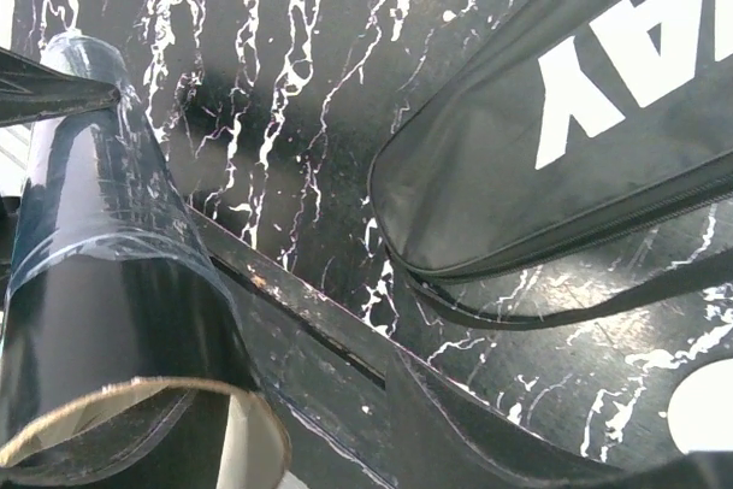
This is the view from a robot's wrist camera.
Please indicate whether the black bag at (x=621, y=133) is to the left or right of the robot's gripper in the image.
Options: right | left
right
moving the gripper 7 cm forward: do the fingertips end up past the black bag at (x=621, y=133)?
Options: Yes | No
No
